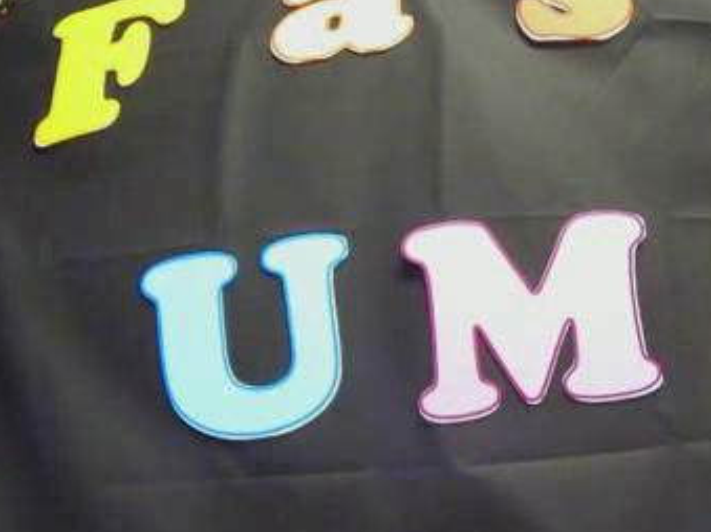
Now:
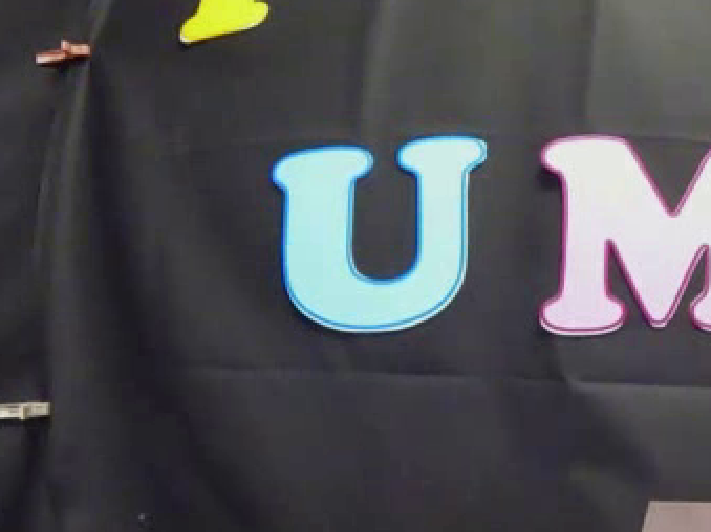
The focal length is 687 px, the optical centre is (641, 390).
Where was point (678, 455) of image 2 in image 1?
[572, 523]
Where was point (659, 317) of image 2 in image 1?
[534, 394]
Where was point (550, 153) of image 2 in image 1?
[410, 243]
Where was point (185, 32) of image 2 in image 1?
[39, 136]
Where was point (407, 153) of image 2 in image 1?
[271, 255]
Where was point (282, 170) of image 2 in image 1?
[150, 281]
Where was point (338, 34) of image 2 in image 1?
[190, 130]
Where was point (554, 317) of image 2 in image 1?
[433, 406]
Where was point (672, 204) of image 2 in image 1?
[533, 282]
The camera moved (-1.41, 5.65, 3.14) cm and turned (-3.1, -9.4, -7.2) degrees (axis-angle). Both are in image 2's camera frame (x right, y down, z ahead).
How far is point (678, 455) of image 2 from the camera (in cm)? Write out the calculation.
Same point in image 1: (572, 523)
Lens distortion: too large to triangulate
Depth ≈ 95.7 cm
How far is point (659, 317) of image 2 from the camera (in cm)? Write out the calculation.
Same point in image 1: (534, 394)
Lens distortion: too large to triangulate
Depth ≈ 93.6 cm
